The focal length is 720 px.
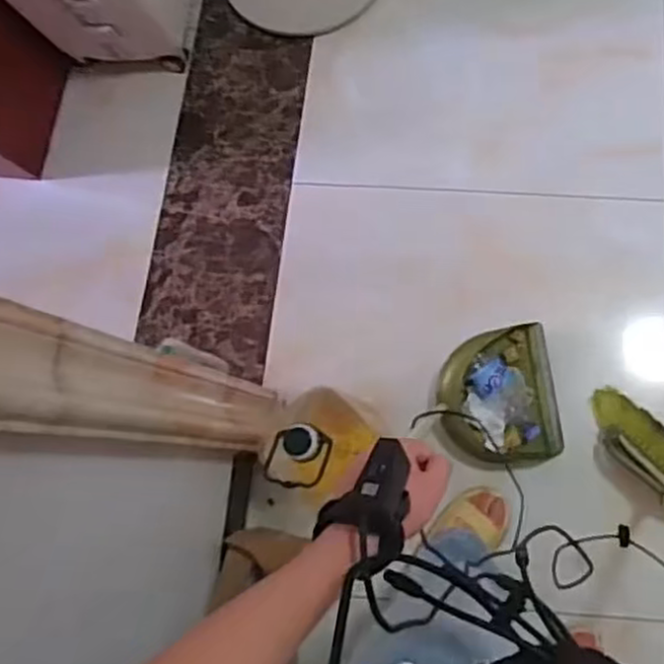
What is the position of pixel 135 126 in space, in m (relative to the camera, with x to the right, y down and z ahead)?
(-0.443, -0.488, 1.765)

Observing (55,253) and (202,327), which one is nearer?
(202,327)

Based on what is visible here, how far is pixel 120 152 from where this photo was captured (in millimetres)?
1776

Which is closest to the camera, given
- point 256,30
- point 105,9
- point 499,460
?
point 499,460

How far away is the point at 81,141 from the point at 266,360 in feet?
2.285

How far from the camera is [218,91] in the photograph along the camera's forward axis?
1.662 metres

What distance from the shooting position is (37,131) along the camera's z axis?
171.9 cm

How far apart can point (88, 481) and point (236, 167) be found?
849mm

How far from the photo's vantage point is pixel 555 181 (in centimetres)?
149.8

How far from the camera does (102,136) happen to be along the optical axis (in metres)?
1.755

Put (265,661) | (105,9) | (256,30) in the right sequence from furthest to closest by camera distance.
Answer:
(256,30) → (105,9) → (265,661)

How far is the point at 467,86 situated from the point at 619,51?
35.4 centimetres

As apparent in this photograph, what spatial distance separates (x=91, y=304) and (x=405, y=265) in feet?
2.404

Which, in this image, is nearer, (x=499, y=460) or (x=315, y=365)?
(x=499, y=460)

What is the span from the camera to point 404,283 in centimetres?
156.3

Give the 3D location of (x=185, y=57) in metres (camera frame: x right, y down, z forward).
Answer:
(-0.323, -0.634, 1.690)

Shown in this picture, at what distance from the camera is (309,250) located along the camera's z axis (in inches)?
60.89

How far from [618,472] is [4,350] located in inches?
39.57

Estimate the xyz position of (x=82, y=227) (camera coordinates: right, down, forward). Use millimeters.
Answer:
(-555, -252, 1792)

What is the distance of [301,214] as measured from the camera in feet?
5.061

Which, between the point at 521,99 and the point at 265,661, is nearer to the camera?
the point at 265,661

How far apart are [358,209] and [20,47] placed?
0.766 metres

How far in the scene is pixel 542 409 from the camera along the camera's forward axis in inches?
53.47
